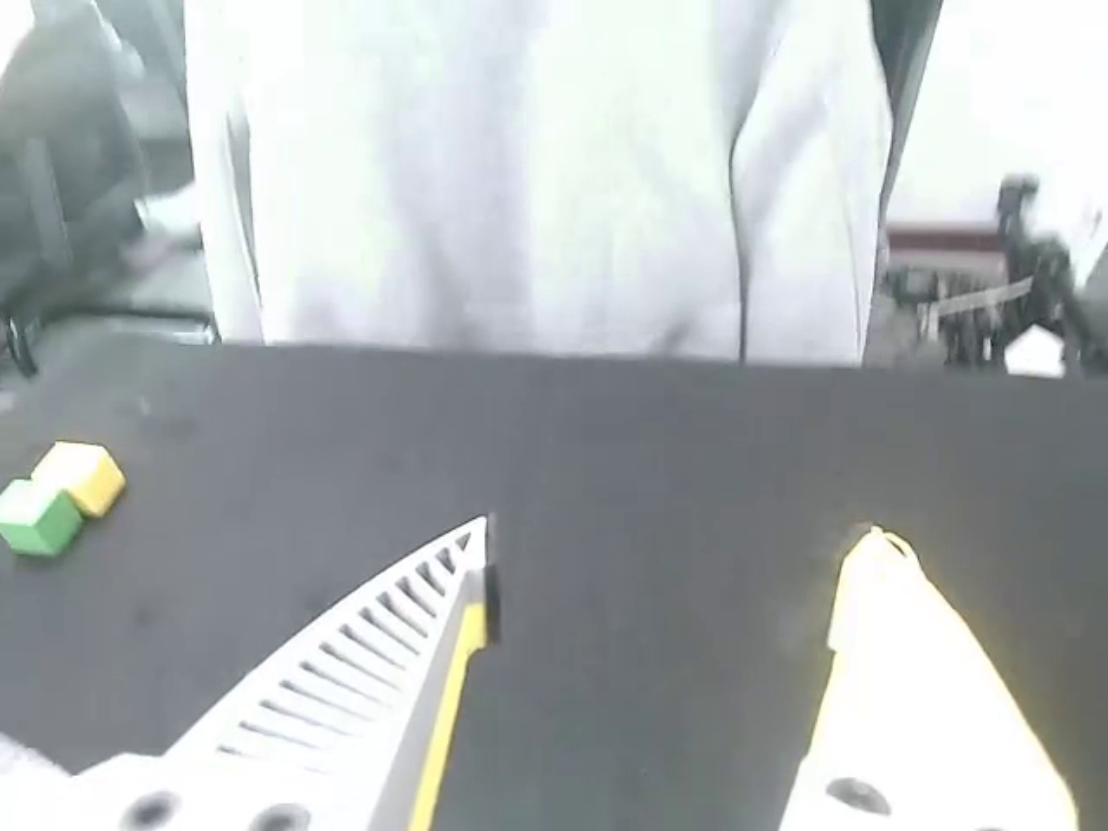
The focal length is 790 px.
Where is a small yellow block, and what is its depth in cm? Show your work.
Location: (80, 476)
Edges: (48, 450), (118, 498)
Size in the image = √((118 − 48)² + (498 − 450)²) = 85 px
Actual size ≈ 5.2 cm
Distance = focal length × actual size ÷ size in the image = 790 × 5.2 ÷ 85 = 48.3 cm
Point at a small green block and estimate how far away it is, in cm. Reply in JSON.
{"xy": [35, 516], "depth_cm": 47.0}
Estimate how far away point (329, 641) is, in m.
0.098
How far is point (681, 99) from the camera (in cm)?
62.1
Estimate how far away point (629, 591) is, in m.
0.434
